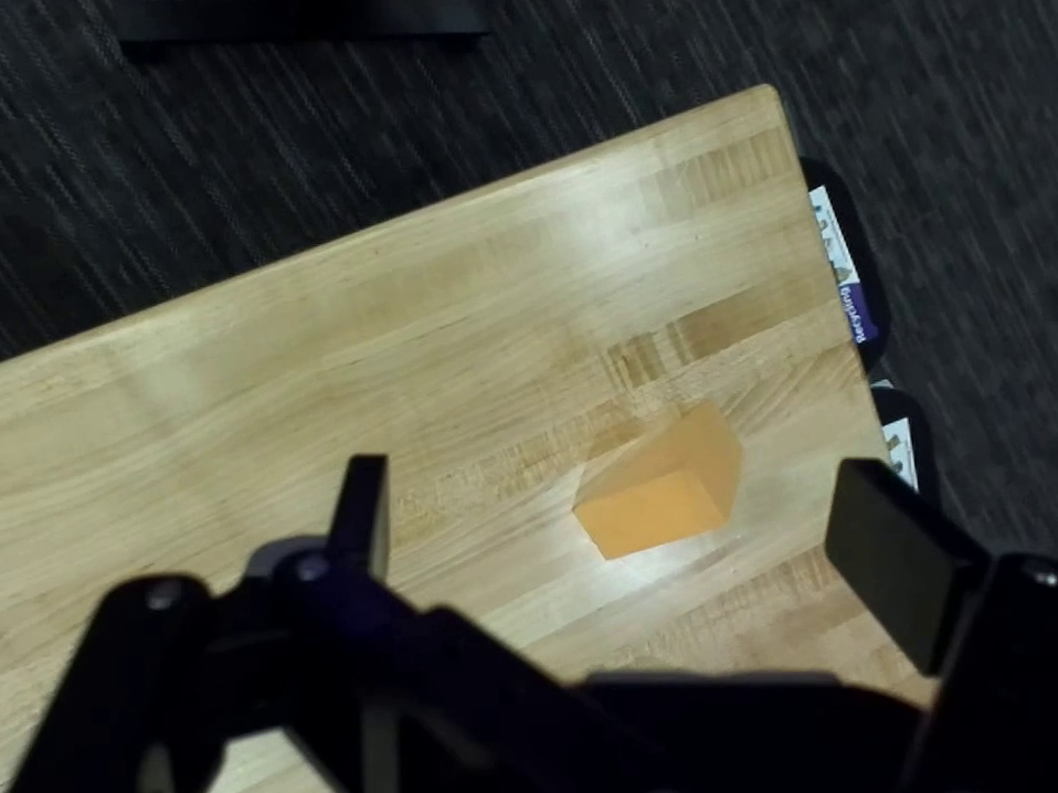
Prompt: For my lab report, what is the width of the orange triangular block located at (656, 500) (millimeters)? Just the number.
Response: 58

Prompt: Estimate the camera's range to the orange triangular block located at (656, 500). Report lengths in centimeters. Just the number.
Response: 42.9

